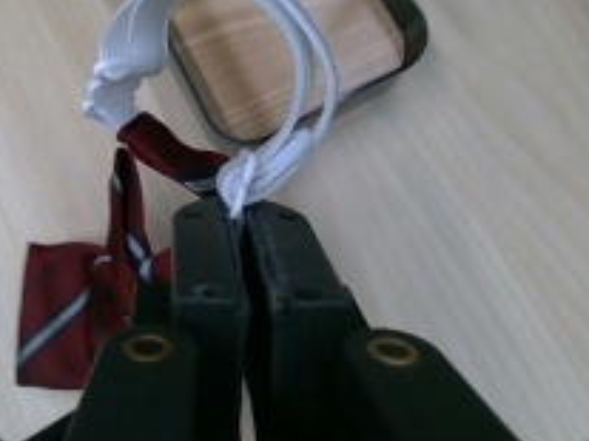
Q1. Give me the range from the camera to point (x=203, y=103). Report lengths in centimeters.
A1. 27 cm.

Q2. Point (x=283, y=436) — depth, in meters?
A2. 0.08 m.

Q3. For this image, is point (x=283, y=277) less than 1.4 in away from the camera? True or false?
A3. False.

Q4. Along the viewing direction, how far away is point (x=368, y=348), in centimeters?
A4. 7 cm.

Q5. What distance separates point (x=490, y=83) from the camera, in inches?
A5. 12 in.

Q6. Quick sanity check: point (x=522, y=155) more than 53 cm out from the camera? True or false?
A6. False.

